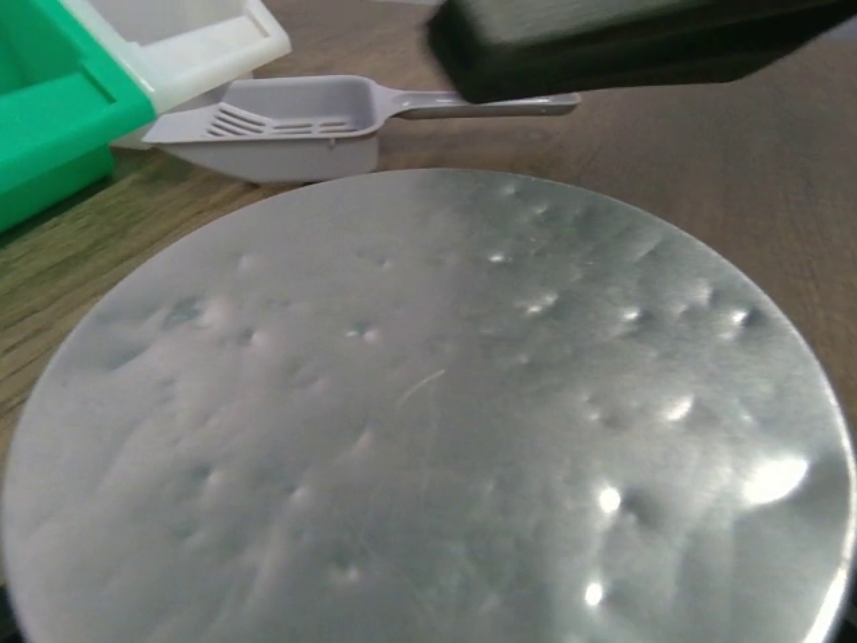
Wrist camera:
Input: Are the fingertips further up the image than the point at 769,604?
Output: Yes.
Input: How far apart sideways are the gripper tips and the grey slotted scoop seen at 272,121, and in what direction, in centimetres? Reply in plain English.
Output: Measured sideways from the fingers, the position of the grey slotted scoop seen at 272,121 is 8.5 cm left.
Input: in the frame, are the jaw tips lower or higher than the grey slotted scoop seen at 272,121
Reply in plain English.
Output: In the frame, the jaw tips appear lower than the grey slotted scoop seen at 272,121.
